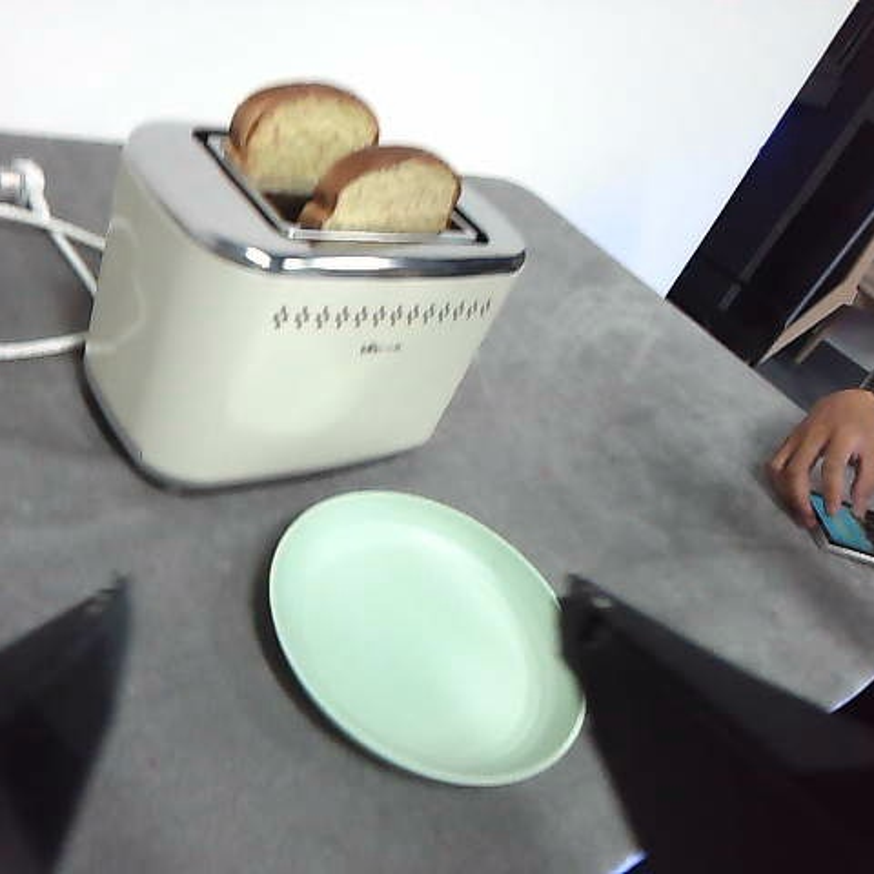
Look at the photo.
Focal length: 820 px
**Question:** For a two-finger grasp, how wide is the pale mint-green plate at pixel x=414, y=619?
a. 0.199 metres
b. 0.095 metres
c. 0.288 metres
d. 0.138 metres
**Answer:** a

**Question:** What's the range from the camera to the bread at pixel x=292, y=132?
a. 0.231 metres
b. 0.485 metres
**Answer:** b

